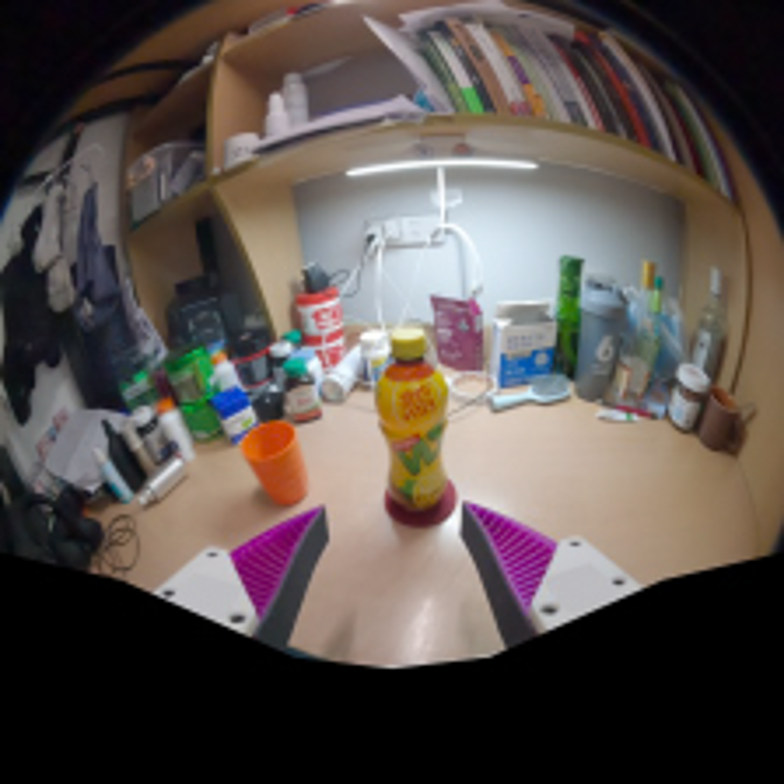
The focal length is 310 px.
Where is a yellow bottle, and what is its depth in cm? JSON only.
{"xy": [411, 397], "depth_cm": 23.9}
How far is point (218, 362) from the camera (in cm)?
53.1
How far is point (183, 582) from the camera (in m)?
0.063
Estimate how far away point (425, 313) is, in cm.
79.5
